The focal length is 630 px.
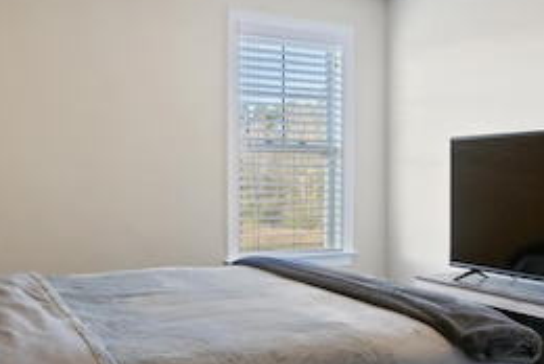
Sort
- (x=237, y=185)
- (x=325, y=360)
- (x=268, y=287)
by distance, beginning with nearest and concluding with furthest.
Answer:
(x=325, y=360), (x=268, y=287), (x=237, y=185)

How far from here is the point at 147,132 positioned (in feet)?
12.7

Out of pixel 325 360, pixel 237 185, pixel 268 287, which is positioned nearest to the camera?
pixel 325 360

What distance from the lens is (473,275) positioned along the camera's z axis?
3.65 m

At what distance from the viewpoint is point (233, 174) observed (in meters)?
4.14

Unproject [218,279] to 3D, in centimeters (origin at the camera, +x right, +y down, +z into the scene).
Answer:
(-24, 44, 283)

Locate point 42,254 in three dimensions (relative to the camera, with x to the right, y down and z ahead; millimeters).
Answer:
(-1311, 412, 3561)

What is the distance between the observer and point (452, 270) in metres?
3.98

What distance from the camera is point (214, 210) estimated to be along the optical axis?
13.4 feet

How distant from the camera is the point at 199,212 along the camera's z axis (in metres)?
4.03

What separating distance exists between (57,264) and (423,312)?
2.33 metres

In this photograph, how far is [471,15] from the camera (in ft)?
13.2

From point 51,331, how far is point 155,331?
31 cm

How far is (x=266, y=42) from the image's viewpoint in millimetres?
4311

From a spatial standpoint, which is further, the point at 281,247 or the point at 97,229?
the point at 281,247

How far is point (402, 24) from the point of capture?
4605 millimetres

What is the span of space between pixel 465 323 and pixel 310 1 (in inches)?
120

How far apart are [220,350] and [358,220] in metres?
3.07

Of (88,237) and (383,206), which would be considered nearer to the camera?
(88,237)

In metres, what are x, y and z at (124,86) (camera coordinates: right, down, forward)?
(-0.90, -0.58, 3.78)

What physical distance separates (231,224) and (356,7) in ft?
6.13

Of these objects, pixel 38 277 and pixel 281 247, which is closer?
pixel 38 277

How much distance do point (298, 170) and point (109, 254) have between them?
57.9 inches
